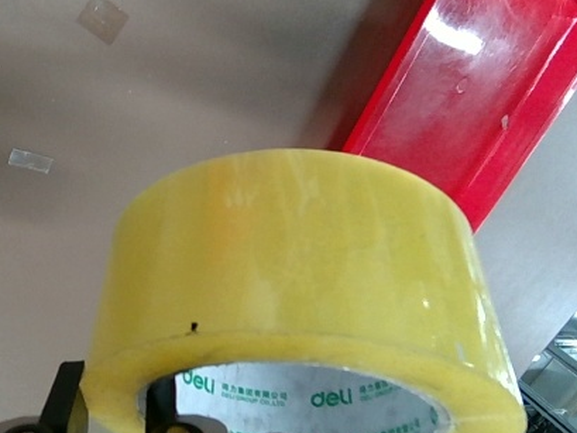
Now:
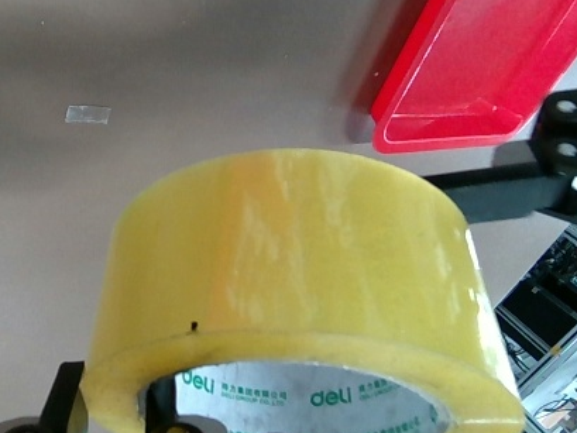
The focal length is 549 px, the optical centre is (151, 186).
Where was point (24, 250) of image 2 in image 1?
out of view
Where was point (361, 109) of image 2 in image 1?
hidden
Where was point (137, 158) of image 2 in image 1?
[74, 214]
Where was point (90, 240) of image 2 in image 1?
[19, 292]
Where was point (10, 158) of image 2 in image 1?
out of view
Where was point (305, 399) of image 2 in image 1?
moved
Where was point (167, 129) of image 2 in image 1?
[106, 190]
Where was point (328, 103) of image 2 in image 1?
hidden
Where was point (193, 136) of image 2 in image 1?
hidden
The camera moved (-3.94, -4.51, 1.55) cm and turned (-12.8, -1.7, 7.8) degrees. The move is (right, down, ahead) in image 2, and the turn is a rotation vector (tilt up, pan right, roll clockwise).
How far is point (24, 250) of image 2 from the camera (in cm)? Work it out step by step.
Same point in image 1: out of view, so can't triangulate
Depth by eye ≈ 41.2 cm
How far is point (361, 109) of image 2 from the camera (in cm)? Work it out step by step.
Same point in image 1: hidden, so can't triangulate
Depth by eye ≈ 50.0 cm
